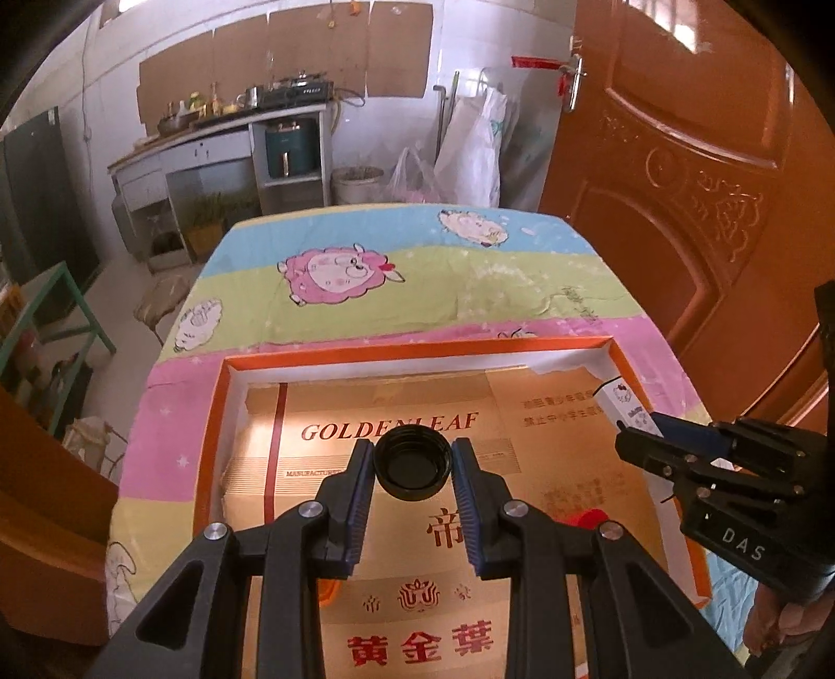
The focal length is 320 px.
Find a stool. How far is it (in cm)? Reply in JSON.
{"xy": [169, 291], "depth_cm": 87.2}
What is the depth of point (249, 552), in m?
0.059
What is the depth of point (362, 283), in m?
0.305
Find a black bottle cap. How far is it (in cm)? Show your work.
Location: (413, 458)
Edges: (412, 424), (412, 501)
Apparent size = 501 - 424 = 77 px
Actual size: about 3.1 cm
Distance from the camera = focal length * actual size / apparent size = 320 * 3.1 / 77 = 12.9 cm
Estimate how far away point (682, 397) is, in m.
0.239
